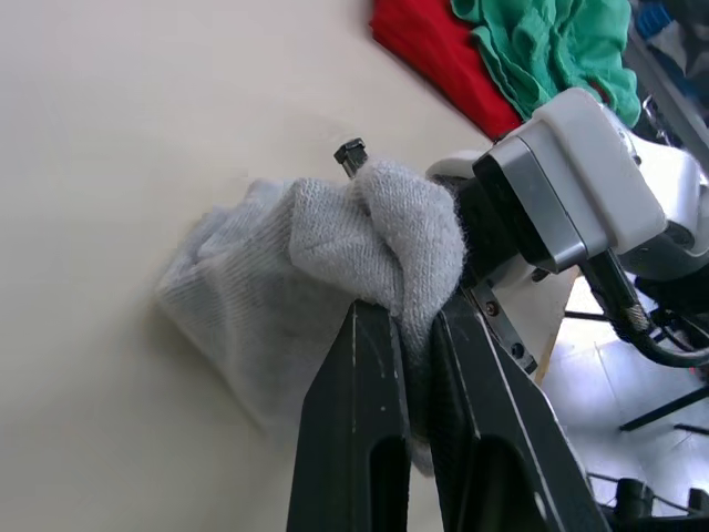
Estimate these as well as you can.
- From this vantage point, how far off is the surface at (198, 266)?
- 125 millimeters
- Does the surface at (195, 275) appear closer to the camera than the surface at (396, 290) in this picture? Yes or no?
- no
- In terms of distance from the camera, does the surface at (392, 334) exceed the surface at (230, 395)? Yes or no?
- no
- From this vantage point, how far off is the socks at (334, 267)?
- 83 millimeters
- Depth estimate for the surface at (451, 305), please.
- 77 millimeters
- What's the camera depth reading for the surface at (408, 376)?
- 74 millimeters
